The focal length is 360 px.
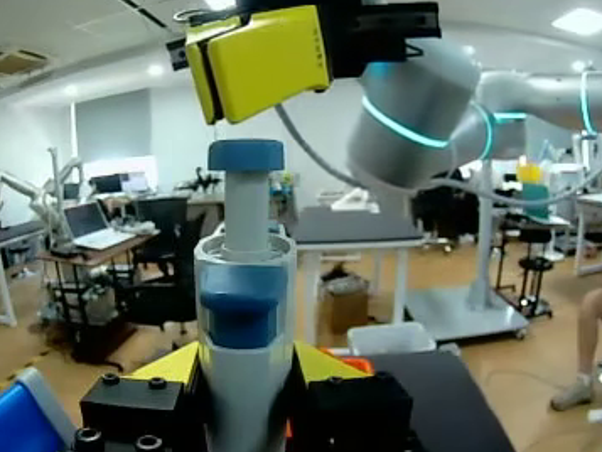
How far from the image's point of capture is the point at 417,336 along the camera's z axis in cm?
179.9

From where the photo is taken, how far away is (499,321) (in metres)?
2.096

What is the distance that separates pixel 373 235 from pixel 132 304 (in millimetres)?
1286

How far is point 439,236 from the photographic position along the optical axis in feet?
14.622

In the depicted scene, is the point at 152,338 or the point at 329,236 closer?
the point at 329,236

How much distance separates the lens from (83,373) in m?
1.751

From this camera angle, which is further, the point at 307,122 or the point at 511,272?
the point at 307,122

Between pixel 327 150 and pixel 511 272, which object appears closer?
pixel 511 272

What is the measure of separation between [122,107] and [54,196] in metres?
3.033

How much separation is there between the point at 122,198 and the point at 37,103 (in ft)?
7.594

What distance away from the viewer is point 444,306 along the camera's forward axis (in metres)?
2.420

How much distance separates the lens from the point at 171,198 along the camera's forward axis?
140.35 inches

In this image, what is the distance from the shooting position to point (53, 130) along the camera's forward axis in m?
4.922

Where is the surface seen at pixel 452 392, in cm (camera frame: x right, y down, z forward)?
(29.9, 31.2, 58.8)

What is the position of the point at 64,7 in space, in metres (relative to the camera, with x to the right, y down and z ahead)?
(-1.831, -1.782, 2.020)

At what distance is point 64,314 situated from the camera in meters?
1.848

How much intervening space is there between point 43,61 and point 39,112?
212.7 cm

